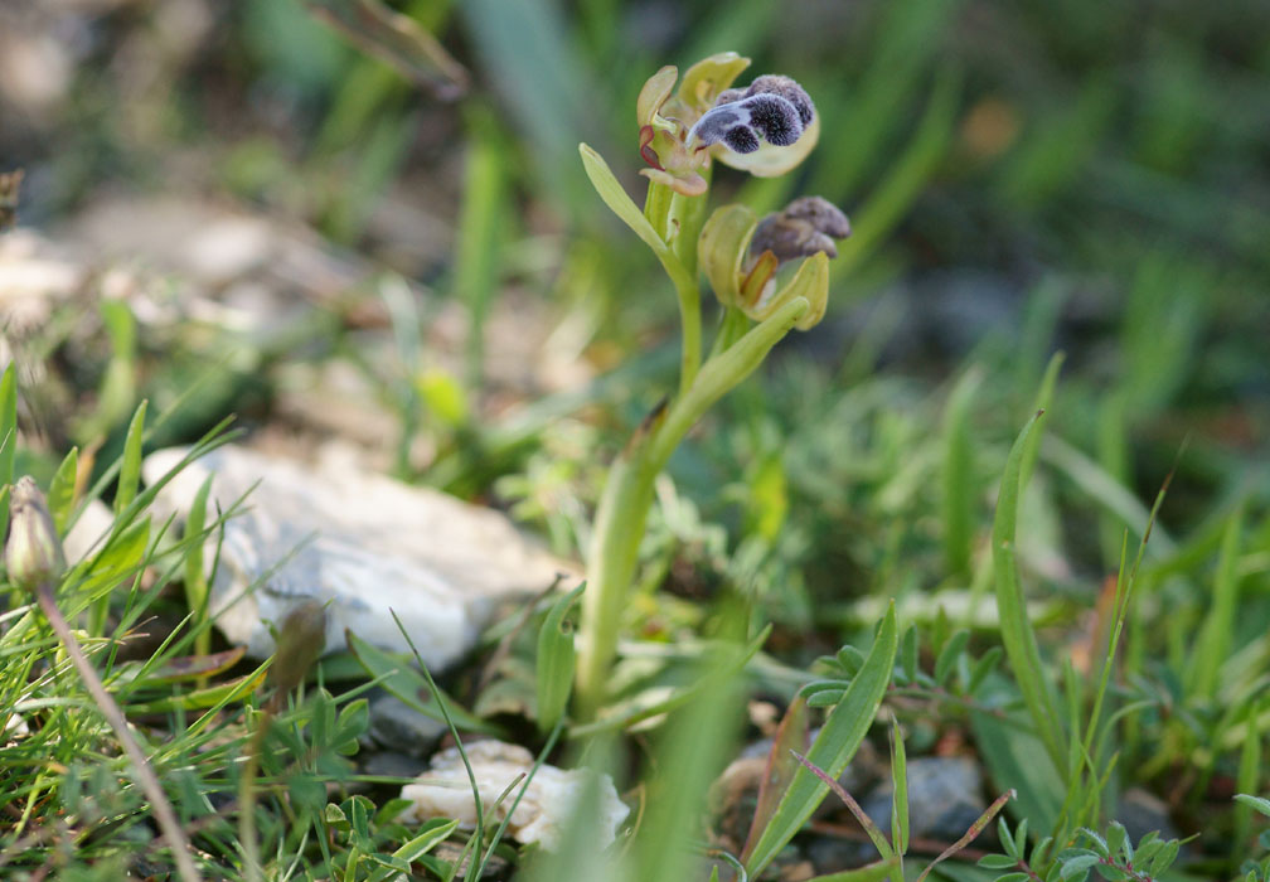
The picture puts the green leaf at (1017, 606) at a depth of 0.198 m.
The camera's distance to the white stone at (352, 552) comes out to 0.217 m.
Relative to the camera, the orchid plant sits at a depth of 0.193 m.
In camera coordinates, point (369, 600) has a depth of 0.207 m.
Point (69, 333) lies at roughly 0.251 m from the camera.
